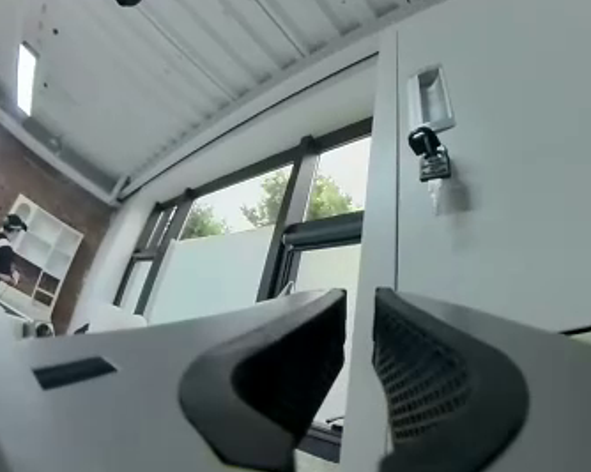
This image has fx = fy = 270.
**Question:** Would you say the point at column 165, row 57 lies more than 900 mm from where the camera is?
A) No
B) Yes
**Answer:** B

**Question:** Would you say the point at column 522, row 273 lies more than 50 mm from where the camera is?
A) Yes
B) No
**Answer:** A

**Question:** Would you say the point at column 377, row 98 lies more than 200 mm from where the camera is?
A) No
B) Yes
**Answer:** B

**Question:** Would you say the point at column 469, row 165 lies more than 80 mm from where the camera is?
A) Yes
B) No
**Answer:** A

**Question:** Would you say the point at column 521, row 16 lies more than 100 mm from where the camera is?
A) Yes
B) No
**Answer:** A

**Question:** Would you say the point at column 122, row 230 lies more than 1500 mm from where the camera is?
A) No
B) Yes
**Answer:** B

